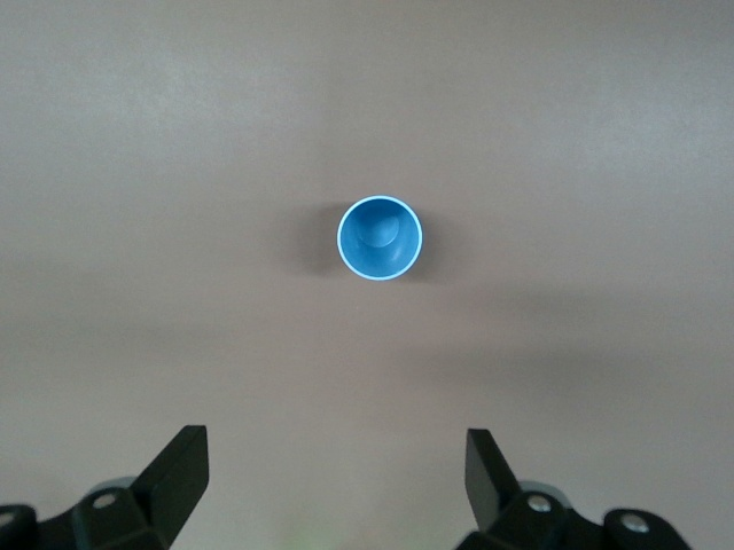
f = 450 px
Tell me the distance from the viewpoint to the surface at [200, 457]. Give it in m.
0.146 m.
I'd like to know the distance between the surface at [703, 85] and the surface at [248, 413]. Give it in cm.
64.5 cm.
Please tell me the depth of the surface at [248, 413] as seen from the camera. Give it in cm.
56.2 cm.
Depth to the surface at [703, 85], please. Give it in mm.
474 mm.
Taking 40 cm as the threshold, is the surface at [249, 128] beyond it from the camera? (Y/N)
Y.
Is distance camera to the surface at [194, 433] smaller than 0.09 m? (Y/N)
N.
